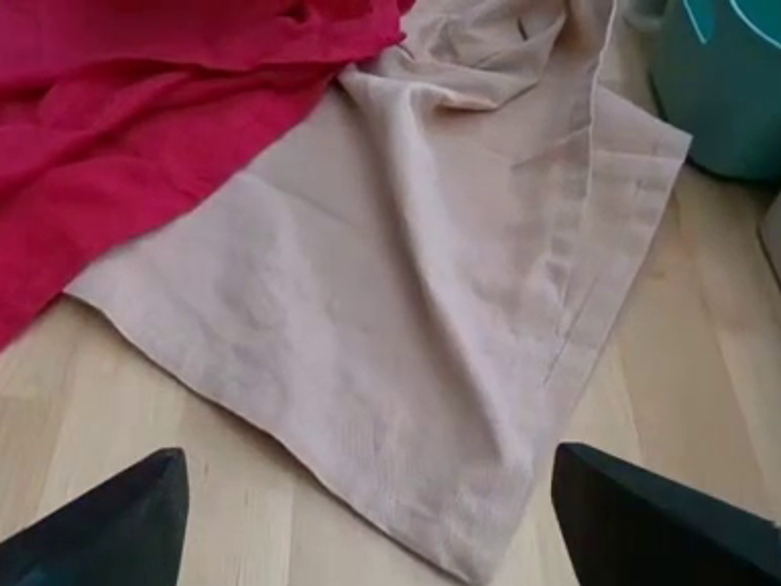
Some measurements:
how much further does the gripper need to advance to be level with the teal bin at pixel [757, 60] Around 23.2 centimetres to go.
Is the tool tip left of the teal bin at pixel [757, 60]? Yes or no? yes
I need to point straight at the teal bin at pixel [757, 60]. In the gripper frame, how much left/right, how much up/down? Go 19.1 centimetres right and 8.1 centimetres up.
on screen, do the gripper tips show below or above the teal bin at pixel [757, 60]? The gripper tips appear below the teal bin at pixel [757, 60] in the camera image.
